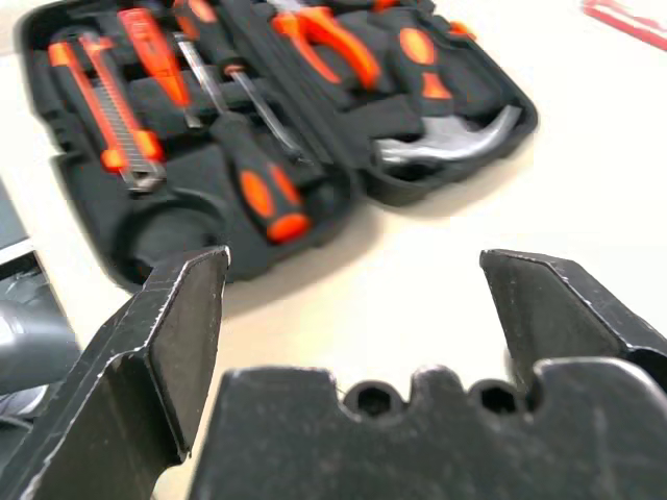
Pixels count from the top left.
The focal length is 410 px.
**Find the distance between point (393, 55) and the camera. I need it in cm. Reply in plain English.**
Looks like 29.2 centimeters.

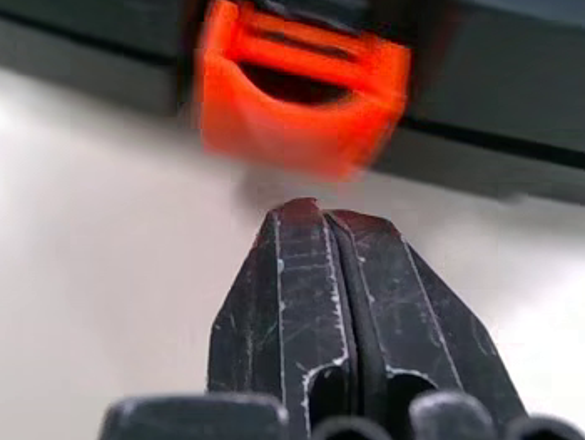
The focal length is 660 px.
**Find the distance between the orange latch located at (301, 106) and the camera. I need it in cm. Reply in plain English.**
Looks like 9.4 centimeters.

